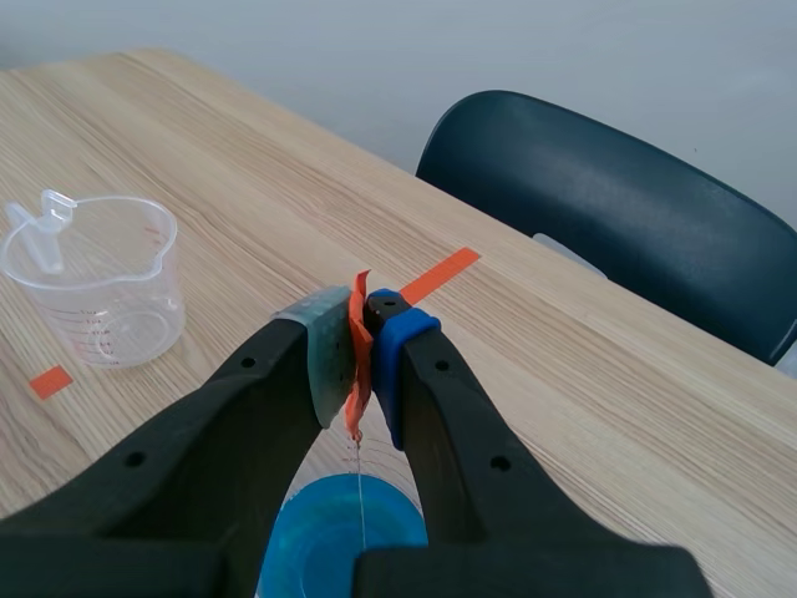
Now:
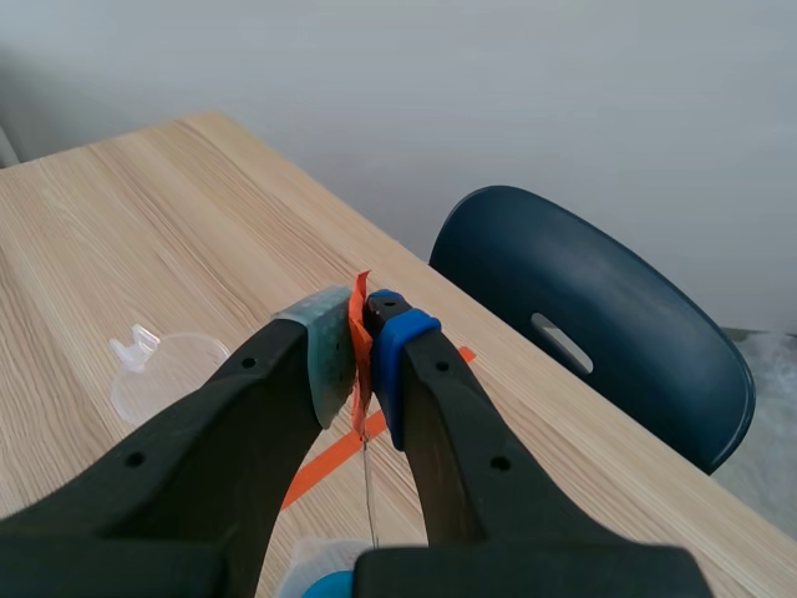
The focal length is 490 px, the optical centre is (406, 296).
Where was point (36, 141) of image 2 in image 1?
out of view
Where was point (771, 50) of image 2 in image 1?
out of view
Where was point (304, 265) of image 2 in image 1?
[270, 177]
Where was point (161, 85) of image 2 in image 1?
[103, 38]
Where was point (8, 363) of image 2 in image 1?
out of view
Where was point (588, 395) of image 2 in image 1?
[618, 295]
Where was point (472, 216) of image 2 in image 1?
[462, 127]
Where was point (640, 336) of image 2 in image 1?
[667, 234]
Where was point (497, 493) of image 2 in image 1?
on the gripper
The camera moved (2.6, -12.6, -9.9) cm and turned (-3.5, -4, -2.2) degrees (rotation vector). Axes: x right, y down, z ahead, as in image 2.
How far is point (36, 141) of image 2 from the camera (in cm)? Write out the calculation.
Match in image 1: out of view, so can't triangulate
Estimated depth ≈ 116.6 cm
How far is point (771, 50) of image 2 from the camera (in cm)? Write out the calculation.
Match in image 1: out of view, so can't triangulate
Estimated depth ≈ 90.5 cm
